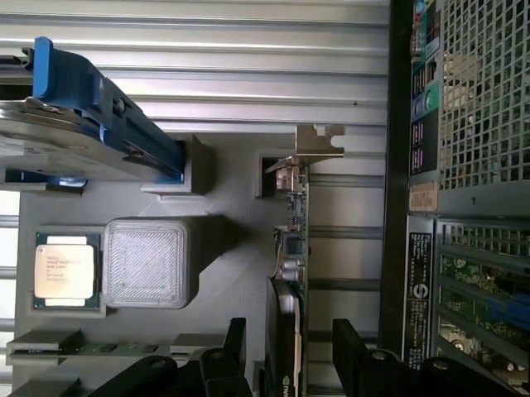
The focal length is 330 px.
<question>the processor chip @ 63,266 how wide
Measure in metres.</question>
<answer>0.041 metres</answer>
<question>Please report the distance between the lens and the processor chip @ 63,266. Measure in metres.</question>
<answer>0.227 metres</answer>
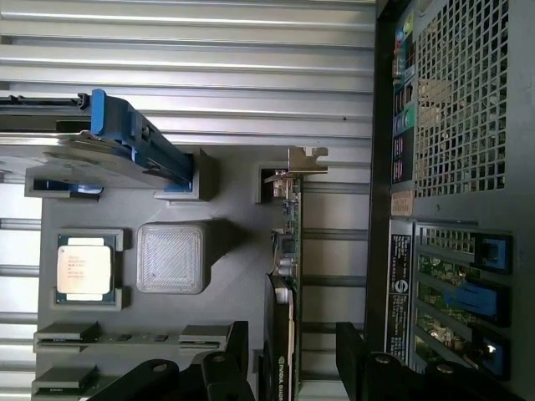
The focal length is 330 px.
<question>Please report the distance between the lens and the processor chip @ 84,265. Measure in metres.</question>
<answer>0.256 metres</answer>
